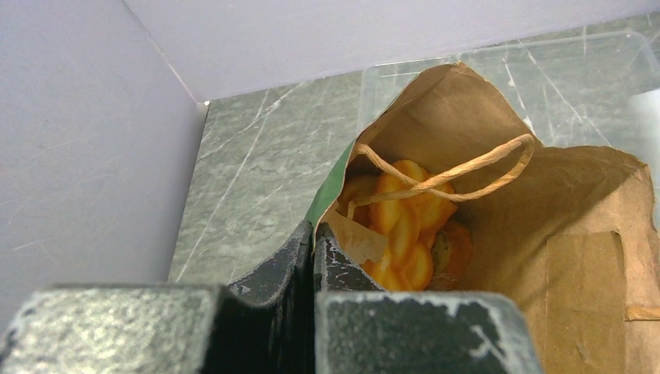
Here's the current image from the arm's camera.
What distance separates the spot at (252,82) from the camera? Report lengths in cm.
60.7 cm
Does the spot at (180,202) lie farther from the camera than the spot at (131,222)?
yes
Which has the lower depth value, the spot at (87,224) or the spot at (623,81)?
the spot at (87,224)
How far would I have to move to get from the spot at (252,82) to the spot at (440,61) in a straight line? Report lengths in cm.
32.6 cm
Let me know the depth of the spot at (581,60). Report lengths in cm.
47.3 cm
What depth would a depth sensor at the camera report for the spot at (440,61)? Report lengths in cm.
53.7 cm
